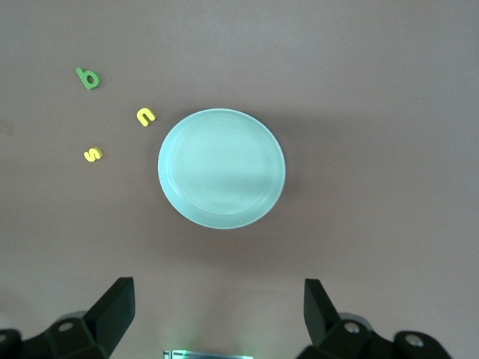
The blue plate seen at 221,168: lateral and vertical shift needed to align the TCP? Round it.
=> 2 cm to the left, then 4 cm up.
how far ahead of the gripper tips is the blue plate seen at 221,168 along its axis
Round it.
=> 31 cm.
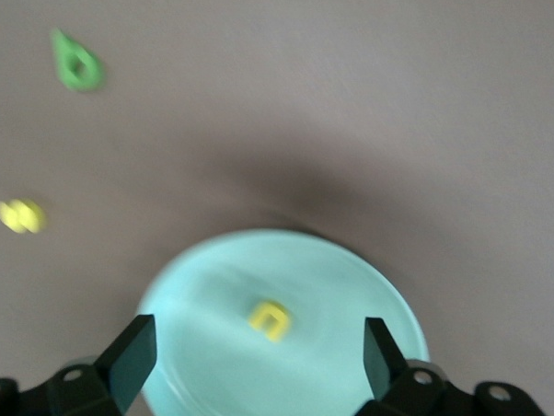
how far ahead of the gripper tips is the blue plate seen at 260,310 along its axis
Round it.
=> 8 cm.
